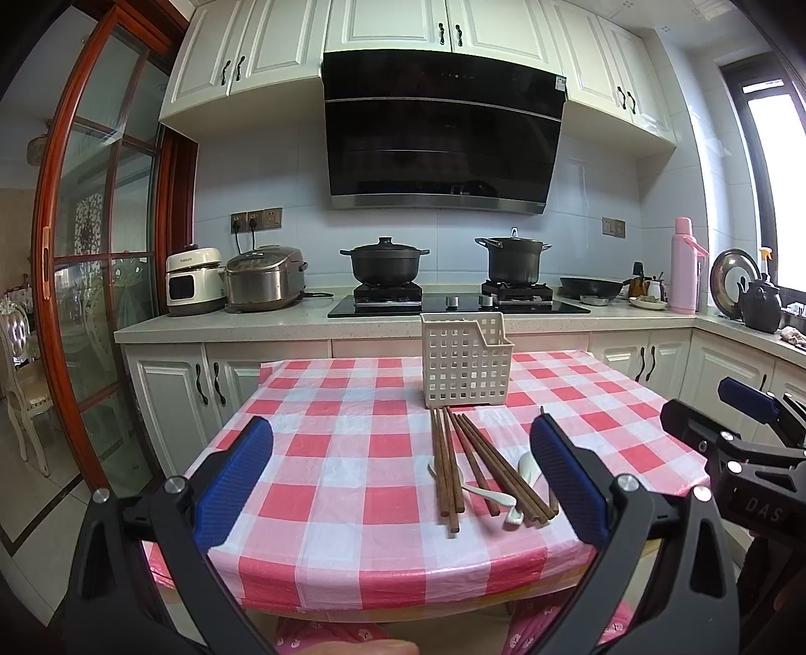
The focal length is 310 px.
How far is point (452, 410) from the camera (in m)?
0.49
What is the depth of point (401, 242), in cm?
128.3
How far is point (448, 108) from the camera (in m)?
0.89
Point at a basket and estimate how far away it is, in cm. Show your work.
Pixel: (466, 348)
Opposite edges: (422, 360), (511, 357)
Size in pixels = sqrt((511 - 422)^2 + (360 - 357)^2) = 89 px
Actual size: about 14.4 cm
Distance from the camera = focal length * actual size / size in pixels = 310 * 14.4 / 89 = 50.2 cm
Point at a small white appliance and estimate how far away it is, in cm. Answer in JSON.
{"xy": [194, 273], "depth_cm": 90.5}
